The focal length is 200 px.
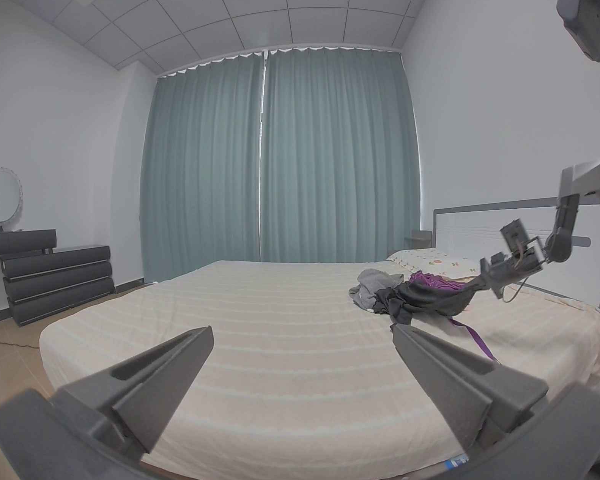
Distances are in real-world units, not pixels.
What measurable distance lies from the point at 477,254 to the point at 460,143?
843mm

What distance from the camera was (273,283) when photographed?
3.530 feet

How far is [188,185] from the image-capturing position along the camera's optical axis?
6.633ft

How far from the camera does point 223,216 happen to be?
6.645ft

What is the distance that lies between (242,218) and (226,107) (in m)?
1.32

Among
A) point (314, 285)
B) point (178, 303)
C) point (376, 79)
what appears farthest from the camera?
point (376, 79)

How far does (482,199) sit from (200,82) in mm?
3161

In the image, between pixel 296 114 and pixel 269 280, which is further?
pixel 296 114

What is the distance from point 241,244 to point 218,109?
1608 millimetres

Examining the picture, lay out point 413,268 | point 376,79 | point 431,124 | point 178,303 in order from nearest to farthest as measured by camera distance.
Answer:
1. point 178,303
2. point 413,268
3. point 431,124
4. point 376,79

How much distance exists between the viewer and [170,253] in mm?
2117

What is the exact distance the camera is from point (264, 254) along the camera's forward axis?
79.98 inches

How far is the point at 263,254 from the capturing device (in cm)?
203.3

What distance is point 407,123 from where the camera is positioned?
1785mm

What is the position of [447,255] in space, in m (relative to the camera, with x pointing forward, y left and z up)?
(1.205, -1.060, -0.116)

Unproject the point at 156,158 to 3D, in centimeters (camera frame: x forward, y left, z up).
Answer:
(202.2, 180.8, 101.1)

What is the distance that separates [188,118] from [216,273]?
1994 millimetres

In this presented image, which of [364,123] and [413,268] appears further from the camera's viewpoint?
[364,123]

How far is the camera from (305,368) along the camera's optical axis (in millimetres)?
411

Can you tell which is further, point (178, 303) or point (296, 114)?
point (296, 114)

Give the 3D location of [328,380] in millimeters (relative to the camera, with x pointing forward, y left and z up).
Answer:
(368, -59, -303)

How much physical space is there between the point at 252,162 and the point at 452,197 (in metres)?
1.90

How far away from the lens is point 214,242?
2062mm
